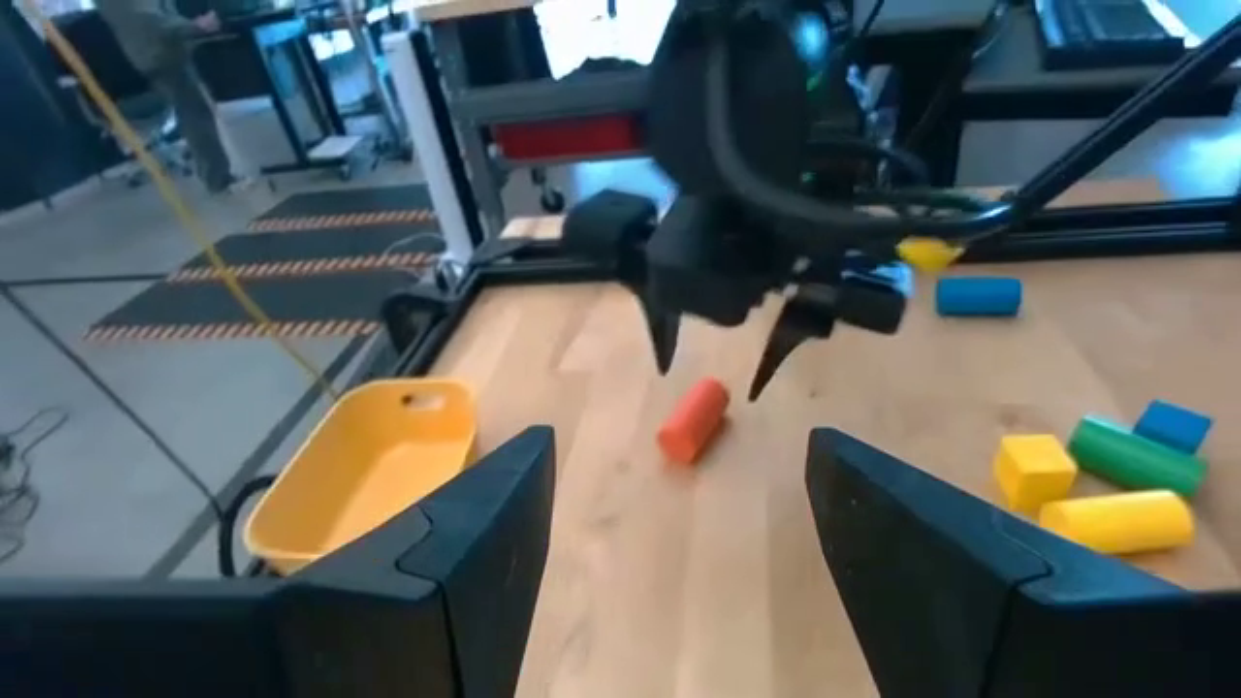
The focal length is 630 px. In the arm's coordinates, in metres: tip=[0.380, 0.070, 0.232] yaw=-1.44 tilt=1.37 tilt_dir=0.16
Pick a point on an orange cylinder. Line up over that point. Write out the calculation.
Orange cylinder: pixel (691, 427)
Going straight down, the gripper lands: below the image
Gap right in the image ≈ 0.004 m
Gap up in the image ≈ 0.256 m
Image right, in the arm's axes = (cos(yaw), sin(yaw)) = (cos(-1.44), sin(-1.44)) = (0.130, -0.991)
Image up, in the arm's axes = (-sin(yaw), cos(yaw)) = (0.991, 0.130)
Move = gap right × image right + gap up × image up = 0.004 × (0.130, -0.991) + 0.256 × (0.991, 0.130) = (0.254, 0.029) m
Target = tip + move = (0.380, 0.070) + (0.254, 0.029) = (0.634, 0.099) m
Distance to move = √(0.254² + 0.029²) = 0.256 m
Lined up already (within 0.02 m)? 0.256 ≥ 0.02, so no
